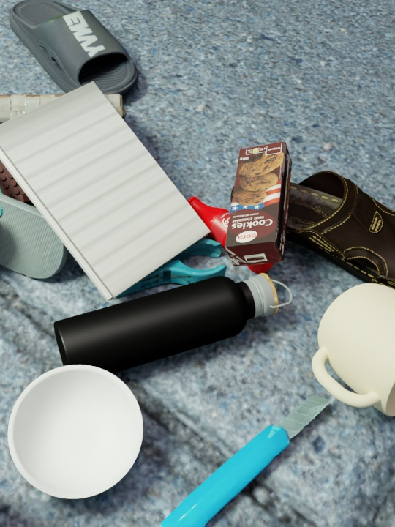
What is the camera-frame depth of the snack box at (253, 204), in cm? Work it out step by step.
Edge pixels: (261, 145), (252, 267)
Real span parallel to the image plane ~ 12.8 cm
Span in the image = sqrt((261 - 252)**2 + (267 - 145)**2) = 122 px
Focal length ~ 670 px
Depth = focal length * real span / span in the image = 670 * 12.8 / 122 = 70.3 cm
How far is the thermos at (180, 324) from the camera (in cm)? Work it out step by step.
Edge pixels: (60, 354), (277, 294)
Real span parallel to the image plane ~ 21.4 cm
Span in the image = sqrt((277 - 60)**2 + (354 - 294)**2) = 225 px
Depth = focal length * real span / span in the image = 670 * 21.4 / 225 = 63.7 cm
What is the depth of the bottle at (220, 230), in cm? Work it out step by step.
Edge pixels: (193, 196), (259, 273)
Real span parallel to the image plane ~ 11.1 cm
Span in the image = sqrt((259 - 193)**2 + (273 - 196)**2) = 101 px
Depth = focal length * real span / span in the image = 670 * 11.1 / 101 = 73.6 cm
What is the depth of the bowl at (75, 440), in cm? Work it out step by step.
Edge pixels: (7, 431), (143, 431)
Real span parallel to the image plane ~ 11.6 cm
Span in the image = 143 - 7 = 136 px
Depth = focal length * real span / span in the image = 670 * 11.6 / 136 = 57.1 cm
